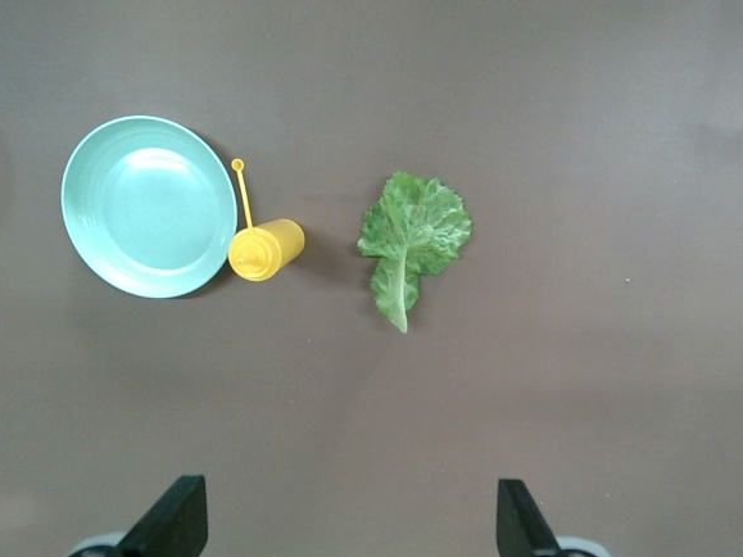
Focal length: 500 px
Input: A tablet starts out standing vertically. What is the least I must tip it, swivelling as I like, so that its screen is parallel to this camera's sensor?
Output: 80 degrees
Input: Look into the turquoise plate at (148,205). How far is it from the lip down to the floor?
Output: 2.0 cm
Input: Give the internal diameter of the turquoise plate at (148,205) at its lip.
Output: 18.5 cm
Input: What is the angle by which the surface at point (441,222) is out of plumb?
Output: 77 degrees
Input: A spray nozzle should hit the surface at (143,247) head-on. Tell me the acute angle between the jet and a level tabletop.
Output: 88 degrees
